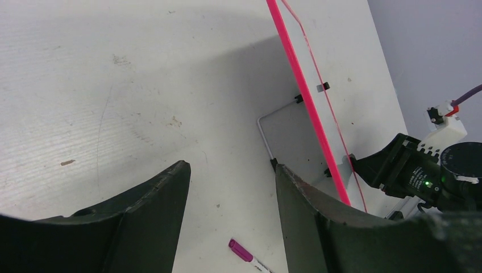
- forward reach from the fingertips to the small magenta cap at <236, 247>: 0.019 meters.
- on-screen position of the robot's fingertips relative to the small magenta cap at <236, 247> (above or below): Above.
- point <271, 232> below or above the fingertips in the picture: Below.
